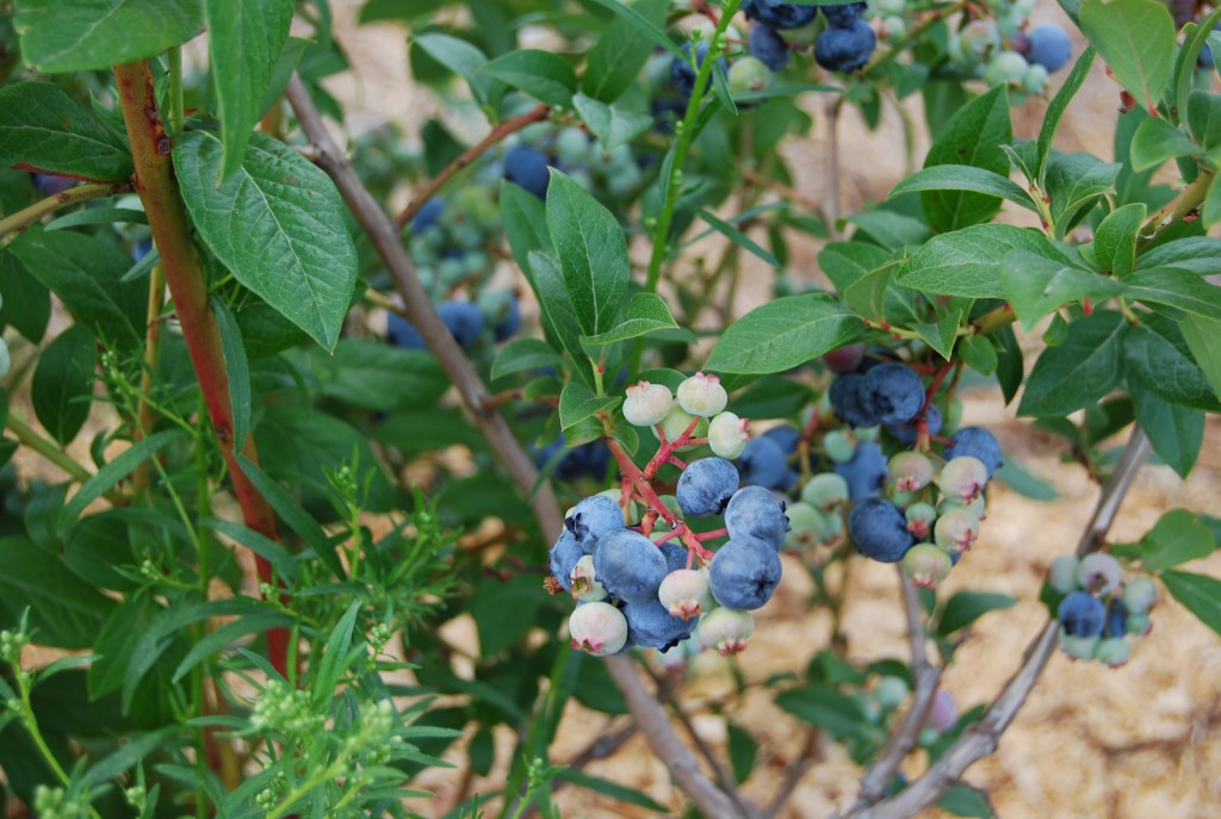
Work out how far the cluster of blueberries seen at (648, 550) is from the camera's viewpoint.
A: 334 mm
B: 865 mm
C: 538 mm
A: 334 mm
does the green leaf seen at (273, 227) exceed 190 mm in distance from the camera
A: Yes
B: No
A: Yes
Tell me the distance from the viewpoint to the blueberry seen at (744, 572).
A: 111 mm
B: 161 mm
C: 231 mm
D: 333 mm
D: 333 mm
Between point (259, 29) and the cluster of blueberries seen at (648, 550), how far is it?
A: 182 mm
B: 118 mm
B: 118 mm
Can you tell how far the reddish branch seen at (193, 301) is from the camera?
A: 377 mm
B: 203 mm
A: 377 mm
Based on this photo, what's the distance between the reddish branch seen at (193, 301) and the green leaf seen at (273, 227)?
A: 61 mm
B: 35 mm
B: 35 mm
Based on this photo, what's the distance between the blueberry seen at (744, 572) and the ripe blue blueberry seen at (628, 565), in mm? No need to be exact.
22 mm.
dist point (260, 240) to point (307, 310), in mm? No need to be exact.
17 mm.
